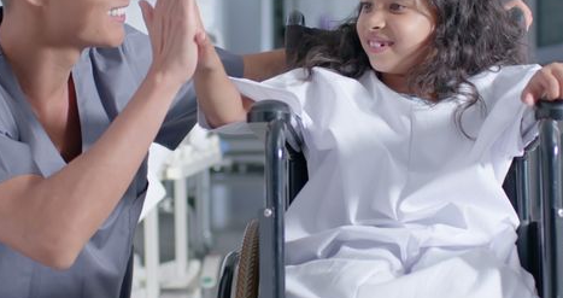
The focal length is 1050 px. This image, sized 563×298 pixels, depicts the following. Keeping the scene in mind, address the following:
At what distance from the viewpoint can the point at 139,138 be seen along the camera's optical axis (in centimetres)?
114

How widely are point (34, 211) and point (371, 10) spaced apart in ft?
2.19

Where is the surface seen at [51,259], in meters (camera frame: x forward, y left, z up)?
(1.13, 0.25, -0.12)

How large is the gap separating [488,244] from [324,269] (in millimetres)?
241

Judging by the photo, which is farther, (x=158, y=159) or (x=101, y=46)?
(x=158, y=159)

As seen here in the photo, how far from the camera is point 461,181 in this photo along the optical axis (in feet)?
4.75

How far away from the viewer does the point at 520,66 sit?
1.50 m

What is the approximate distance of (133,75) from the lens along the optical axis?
149cm

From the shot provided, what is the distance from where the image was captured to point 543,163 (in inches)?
48.9

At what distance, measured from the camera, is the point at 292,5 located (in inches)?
568

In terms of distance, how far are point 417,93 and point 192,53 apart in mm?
508

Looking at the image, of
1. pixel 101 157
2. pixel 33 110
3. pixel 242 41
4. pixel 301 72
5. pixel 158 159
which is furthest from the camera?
pixel 242 41

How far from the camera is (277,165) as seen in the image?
3.99 ft

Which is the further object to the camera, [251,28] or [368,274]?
[251,28]

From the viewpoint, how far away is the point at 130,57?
1.50 meters

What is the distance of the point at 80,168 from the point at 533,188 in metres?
0.88

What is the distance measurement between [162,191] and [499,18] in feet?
3.41

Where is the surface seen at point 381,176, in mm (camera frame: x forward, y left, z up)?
(1485, -141, -39)

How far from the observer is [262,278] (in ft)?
4.01

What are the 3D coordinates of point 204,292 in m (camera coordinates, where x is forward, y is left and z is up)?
(3.84, 0.28, -0.52)

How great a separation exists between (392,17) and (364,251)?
0.38 metres

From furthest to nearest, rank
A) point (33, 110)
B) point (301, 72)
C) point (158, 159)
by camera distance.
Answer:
point (158, 159), point (301, 72), point (33, 110)

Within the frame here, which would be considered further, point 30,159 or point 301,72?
point 301,72
